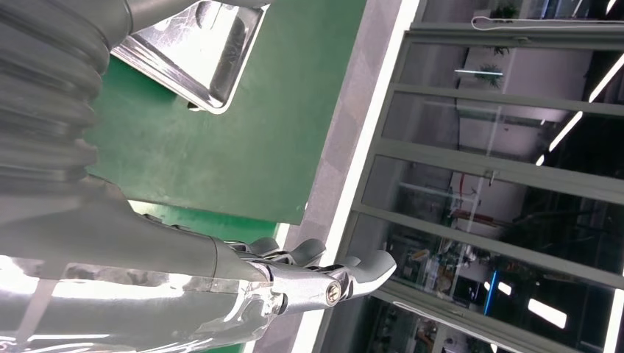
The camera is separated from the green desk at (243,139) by 1.6 ft.
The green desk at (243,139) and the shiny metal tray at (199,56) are 0.7 ft apart.
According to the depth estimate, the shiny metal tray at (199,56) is 1.0 ft from the camera.
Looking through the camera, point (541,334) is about 6.8 ft away.
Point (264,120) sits 1.7 ft from the camera.
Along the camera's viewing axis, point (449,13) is 9.2 ft out.
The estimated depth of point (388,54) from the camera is 8.4 ft.
